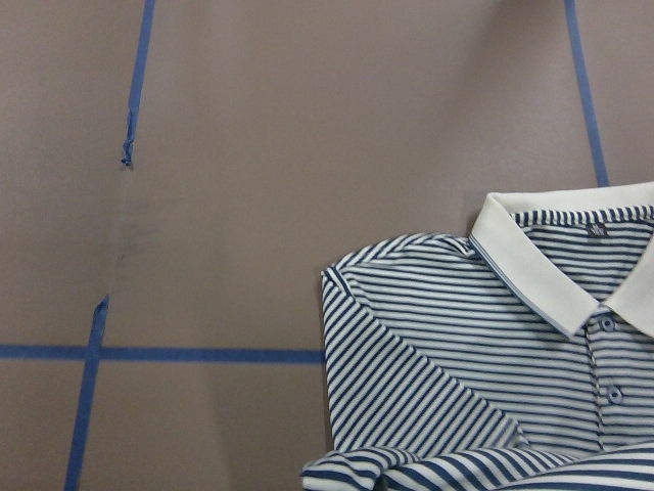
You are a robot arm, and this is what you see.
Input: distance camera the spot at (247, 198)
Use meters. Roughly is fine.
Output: 0.38 metres
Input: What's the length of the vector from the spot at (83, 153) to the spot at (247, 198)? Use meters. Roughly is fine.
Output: 0.14 metres
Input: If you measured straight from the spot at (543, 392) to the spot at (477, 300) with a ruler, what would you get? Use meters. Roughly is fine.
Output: 0.08 metres
